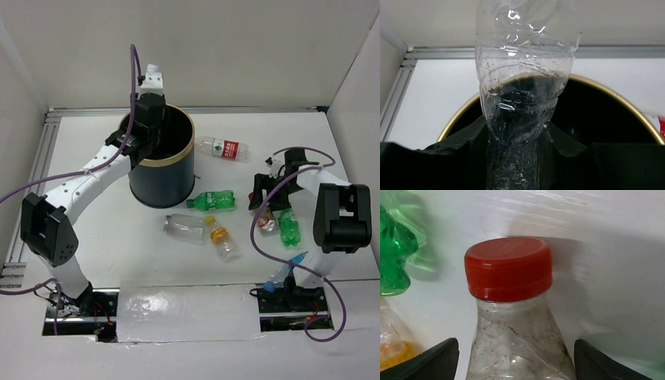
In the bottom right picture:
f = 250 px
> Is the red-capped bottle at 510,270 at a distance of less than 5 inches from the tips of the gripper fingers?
Yes.
